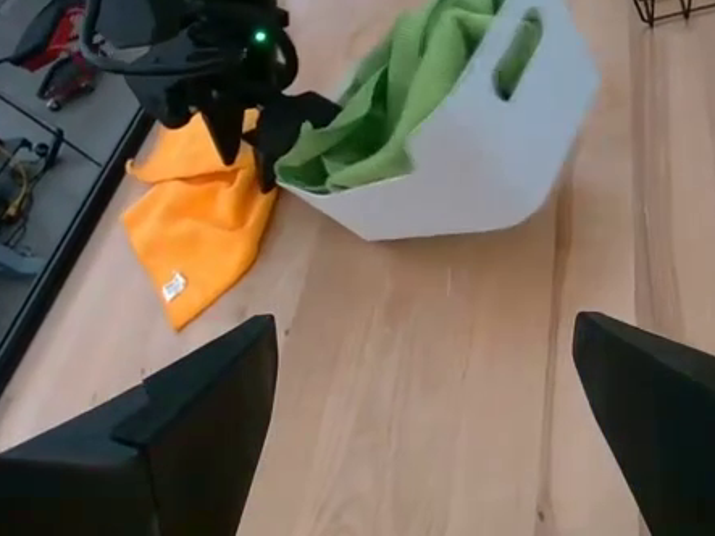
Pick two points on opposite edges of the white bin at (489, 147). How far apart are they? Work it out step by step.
Physical span ≈ 18.4 cm
Edges: (367, 238), (575, 31)
Span in pixels = sqrt((575 - 367)^2 + (238 - 31)^2) = 293 px
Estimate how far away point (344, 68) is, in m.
0.55
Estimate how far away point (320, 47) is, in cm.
58.3
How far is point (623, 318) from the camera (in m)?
0.31
